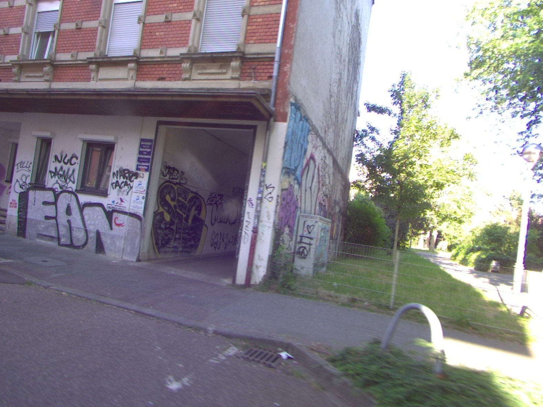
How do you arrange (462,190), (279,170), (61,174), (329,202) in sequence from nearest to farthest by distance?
1. (279,170)
2. (61,174)
3. (329,202)
4. (462,190)

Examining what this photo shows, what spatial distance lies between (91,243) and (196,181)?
10.6 feet

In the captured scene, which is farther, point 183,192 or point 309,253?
point 183,192

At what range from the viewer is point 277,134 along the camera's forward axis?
7170mm

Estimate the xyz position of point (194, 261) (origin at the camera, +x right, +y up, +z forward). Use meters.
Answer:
(-2.07, -1.52, 9.09)

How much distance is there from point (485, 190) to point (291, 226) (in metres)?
42.9

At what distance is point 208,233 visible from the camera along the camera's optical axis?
11077 mm

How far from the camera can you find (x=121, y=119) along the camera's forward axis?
856cm

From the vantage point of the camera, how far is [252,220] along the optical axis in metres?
7.16

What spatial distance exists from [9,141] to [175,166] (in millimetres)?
6794

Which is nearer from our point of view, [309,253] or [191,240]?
[309,253]

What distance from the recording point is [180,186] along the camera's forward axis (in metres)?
9.32

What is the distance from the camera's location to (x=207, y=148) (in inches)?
411

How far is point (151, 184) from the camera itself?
815 centimetres

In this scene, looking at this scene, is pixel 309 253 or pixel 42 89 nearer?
pixel 309 253

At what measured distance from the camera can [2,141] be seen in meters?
11.4

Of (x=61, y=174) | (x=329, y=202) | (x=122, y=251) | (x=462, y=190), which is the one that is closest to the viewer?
(x=122, y=251)

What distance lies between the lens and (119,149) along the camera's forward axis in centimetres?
850

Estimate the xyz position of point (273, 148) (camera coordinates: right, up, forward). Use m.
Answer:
(0.05, 1.11, 7.18)

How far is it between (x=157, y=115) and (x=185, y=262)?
3.66 meters

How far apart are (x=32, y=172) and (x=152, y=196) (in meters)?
4.05

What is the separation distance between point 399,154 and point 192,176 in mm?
9186

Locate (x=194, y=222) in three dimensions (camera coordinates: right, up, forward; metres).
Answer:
(-2.35, -0.55, 10.22)
